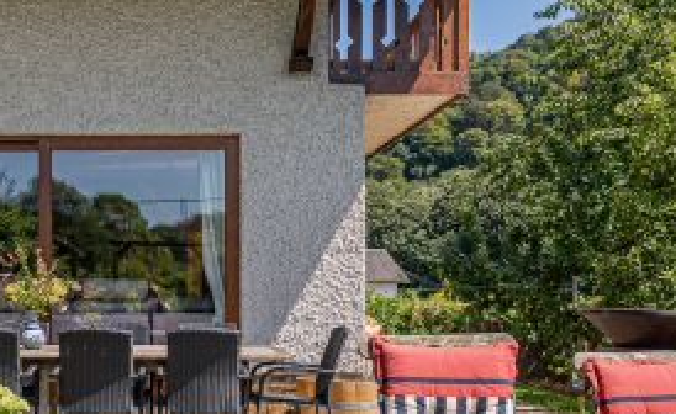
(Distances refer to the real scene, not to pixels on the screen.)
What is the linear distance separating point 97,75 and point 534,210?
28.7 ft

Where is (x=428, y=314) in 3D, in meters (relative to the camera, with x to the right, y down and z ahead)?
(1.73, 2.13, 21.58)

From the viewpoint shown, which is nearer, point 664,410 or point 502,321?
point 664,410

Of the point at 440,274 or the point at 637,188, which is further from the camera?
the point at 440,274

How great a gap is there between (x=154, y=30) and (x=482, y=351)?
504cm

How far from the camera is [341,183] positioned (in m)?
9.01

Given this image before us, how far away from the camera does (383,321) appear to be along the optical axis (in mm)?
24935

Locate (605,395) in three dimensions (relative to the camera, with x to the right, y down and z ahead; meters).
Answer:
(1.11, 0.81, 4.74)

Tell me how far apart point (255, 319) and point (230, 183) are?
1160mm

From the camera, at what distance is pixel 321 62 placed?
9.07 m

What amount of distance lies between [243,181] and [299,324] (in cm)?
128

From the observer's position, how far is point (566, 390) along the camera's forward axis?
14747 mm

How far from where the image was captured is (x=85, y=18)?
8.84 metres

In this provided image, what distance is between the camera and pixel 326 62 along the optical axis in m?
9.09

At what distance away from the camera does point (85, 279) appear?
8.86 meters

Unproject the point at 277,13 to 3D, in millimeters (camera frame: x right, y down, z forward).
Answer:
(-522, -1619, 9071)

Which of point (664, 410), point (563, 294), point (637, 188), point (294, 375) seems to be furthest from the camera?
point (563, 294)

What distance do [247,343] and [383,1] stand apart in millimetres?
3132

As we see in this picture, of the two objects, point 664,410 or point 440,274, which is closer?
point 664,410

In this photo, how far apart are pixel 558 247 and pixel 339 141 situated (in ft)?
22.6

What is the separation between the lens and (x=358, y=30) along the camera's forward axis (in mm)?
9233

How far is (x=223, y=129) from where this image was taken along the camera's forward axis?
29.3 ft

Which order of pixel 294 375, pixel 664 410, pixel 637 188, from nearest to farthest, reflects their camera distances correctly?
1. pixel 664 410
2. pixel 294 375
3. pixel 637 188
